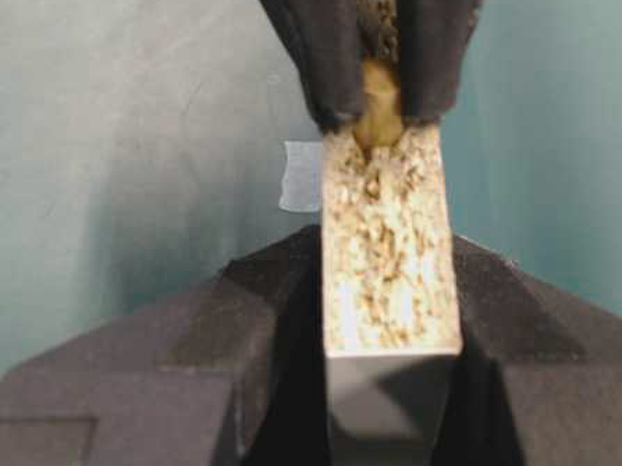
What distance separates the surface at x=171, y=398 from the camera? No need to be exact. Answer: 8 cm.
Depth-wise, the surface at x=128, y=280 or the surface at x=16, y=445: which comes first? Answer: The surface at x=16, y=445.
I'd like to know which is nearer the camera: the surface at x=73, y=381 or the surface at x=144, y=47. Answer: The surface at x=73, y=381.
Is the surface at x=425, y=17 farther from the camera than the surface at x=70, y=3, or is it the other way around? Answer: The surface at x=70, y=3.
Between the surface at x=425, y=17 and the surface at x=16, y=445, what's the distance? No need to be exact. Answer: 6 cm.
